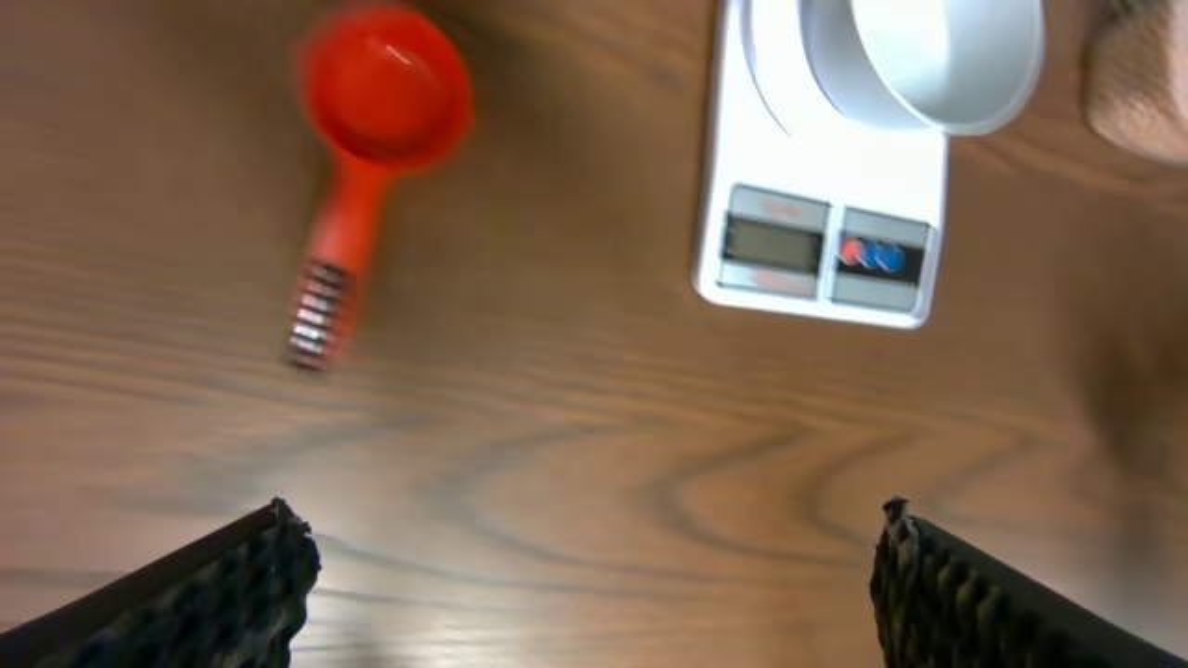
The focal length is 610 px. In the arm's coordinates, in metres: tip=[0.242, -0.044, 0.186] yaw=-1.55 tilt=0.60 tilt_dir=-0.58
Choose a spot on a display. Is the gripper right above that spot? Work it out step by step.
Display: at (765, 244)
Where the gripper would land: (441, 417)
Gap right in the image ~ 0.164 m
Gap up in the image ~ 0.090 m
Image right, in the arm's axes = (cos(yaw), sin(yaw)) = (cos(-1.55), sin(-1.55)) = (0.021, -1.000)
Image up, in the arm's axes = (-sin(yaw), cos(yaw)) = (1.000, 0.021)
Move = gap right * image right + gap up * image up = 0.164 * (0.021, -1.000) + 0.090 * (1.000, 0.021) = (0.093, -0.162) m
New position = tip + move = (0.242, -0.044) + (0.093, -0.162) = (0.335, -0.206) m
Length of the move = sqrt(0.093**2 + (-0.162)**2) = 0.187 m
Lined up (within 0.02 m)? 0.187 >= 0.02, so no
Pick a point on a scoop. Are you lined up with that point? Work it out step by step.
Scoop: at (385, 80)
Where the gripper would land: (441, 417)
Gap right in the image ~ -0.029 m
Gap up in the image ~ 0.154 m
Image right, in the arm's axes = (cos(yaw), sin(yaw)) = (cos(-1.55), sin(-1.55)) = (0.021, -1.000)
Image up, in the arm's axes = (-sin(yaw), cos(yaw)) = (1.000, 0.021)
Move = gap right * image right + gap up * image up = -0.029 * (0.021, -1.000) + 0.154 * (1.000, 0.021) = (0.153, 0.032) m
New position = tip + move = (0.242, -0.044) + (0.153, 0.032) = (0.395, -0.012) m
Length of the move = sqrt(0.153**2 + 0.032**2) = 0.156 m
Lined up (within 0.02 m)? 0.156 >= 0.02, so no
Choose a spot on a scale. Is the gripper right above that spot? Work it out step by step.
Scale: at (823, 210)
Where the gripper would land: (441, 417)
Gap right in the image ~ 0.198 m
Gap up in the image ~ 0.111 m
Image right, in the arm's axes = (cos(yaw), sin(yaw)) = (cos(-1.55), sin(-1.55)) = (0.021, -1.000)
Image up, in the arm's axes = (-sin(yaw), cos(yaw)) = (1.000, 0.021)
Move = gap right * image right + gap up * image up = 0.198 * (0.021, -1.000) + 0.111 * (1.000, 0.021) = (0.115, -0.196) m
New position = tip + move = (0.242, -0.044) + (0.115, -0.196) = (0.357, -0.240) m
Length of the move = sqrt(0.115**2 + (-0.196)**2) = 0.227 m
Lined up (within 0.02 m)? 0.227 >= 0.02, so no
